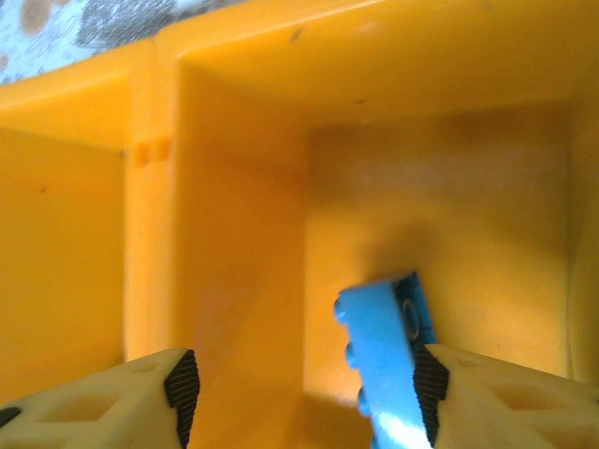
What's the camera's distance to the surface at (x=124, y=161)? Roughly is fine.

0.21 m.

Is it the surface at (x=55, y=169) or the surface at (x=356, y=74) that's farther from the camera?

The surface at (x=55, y=169).

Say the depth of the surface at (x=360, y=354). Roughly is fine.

0.12 m.

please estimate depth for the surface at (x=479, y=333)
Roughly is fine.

0.13 m.

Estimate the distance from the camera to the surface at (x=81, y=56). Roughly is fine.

0.25 m.

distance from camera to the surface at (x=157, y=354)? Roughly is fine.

0.08 m.

